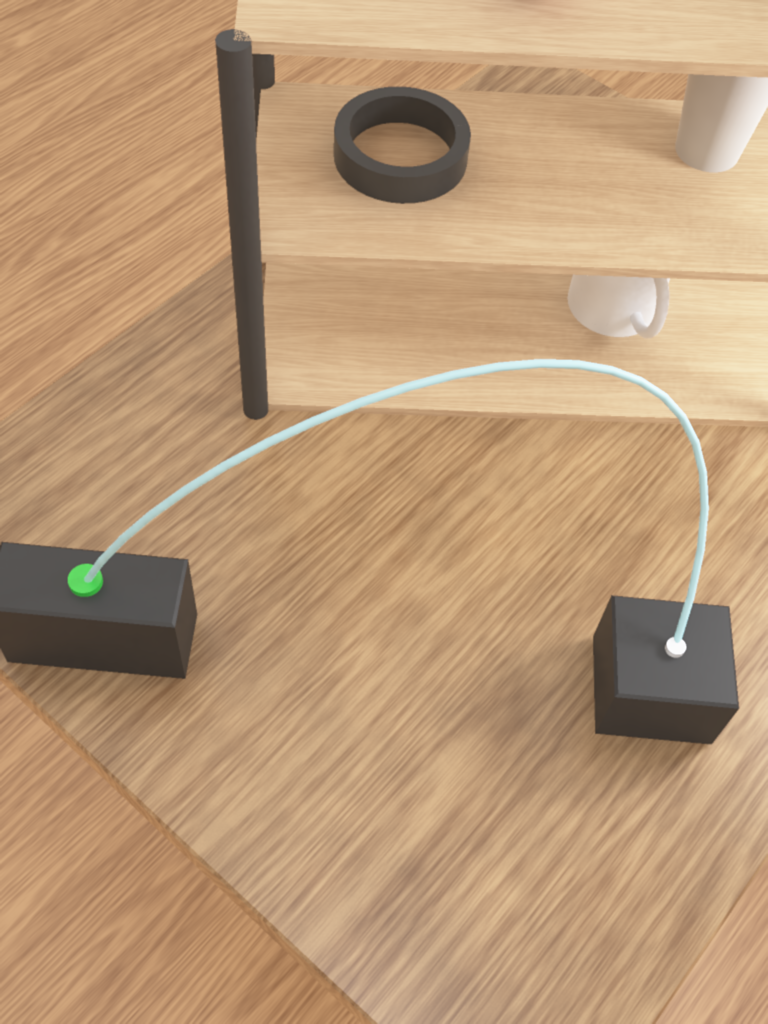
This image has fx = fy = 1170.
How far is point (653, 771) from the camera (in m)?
0.79
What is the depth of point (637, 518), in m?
0.90
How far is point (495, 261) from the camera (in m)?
0.80
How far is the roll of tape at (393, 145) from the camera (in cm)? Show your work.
True size ≈ 9.6 cm
Endpoints: (334, 145), (469, 145)
Apparent size = 469 - 334 = 135 px
Depth = focal length × true size / apparent size = 1170 × 9.6 / 135 = 83.2 cm
